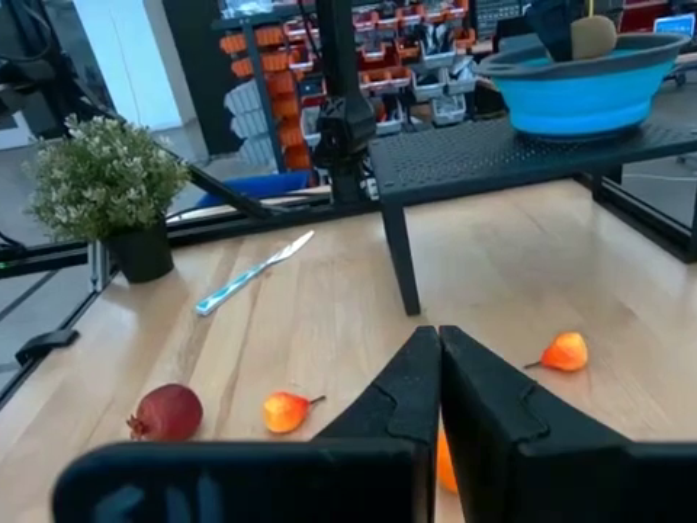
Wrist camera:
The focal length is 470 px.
* **the spot at (3, 362) depth from viewpoint (millimetres):** 2267
* **the spot at (352, 340) depth from viewpoint (millimetres):** 466
* **nearer of the spot at (522, 320) and the spot at (382, 77):** spot at (522, 320)
* **depth at the spot at (98, 196) (millimetres):** 568
* **lens-to-spot at (256, 150) distance (millimetres):** 2917
* **the spot at (365, 246) depth estimate (millimetres):** 655
